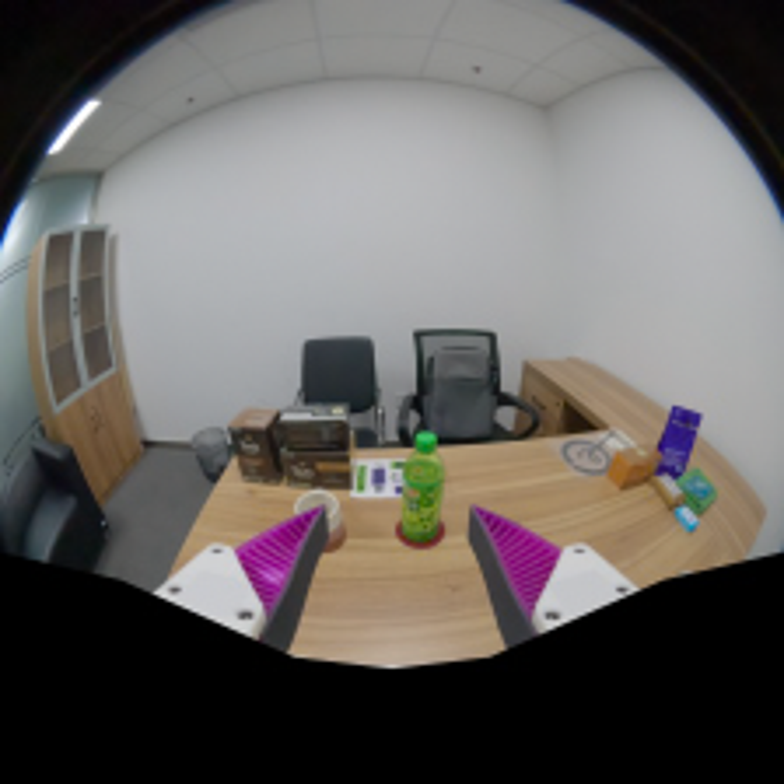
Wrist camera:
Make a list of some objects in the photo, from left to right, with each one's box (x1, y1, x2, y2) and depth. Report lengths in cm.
1. gray trash bin: [192, 427, 231, 483]; 164.1 cm
2. dark brown box: [228, 410, 284, 483]; 59.0 cm
3. dark brown box: [276, 402, 350, 452]; 56.6 cm
4. dark brown box: [280, 448, 350, 490]; 59.9 cm
5. white cup: [294, 490, 346, 553]; 49.9 cm
6. black chair: [298, 336, 385, 448]; 153.2 cm
7. black chair: [399, 329, 539, 444]; 132.4 cm
8. green plastic bottle: [402, 430, 444, 542]; 43.1 cm
9. wooden cabinet: [514, 364, 602, 438]; 116.9 cm
10. orange box: [606, 444, 662, 490]; 51.9 cm

